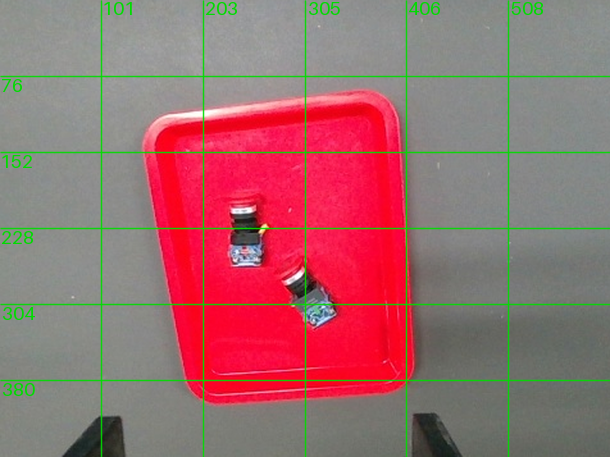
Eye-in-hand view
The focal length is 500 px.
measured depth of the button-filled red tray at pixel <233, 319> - 58.2 centimetres.
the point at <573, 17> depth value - 50.3 centimetres.
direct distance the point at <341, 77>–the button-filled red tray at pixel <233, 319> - 29.6 centimetres.
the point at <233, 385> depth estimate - 58.1 centimetres.
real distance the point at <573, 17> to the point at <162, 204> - 45.9 centimetres.
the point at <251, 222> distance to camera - 53.4 centimetres.
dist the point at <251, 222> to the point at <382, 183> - 14.6 centimetres.
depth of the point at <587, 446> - 58.5 centimetres.
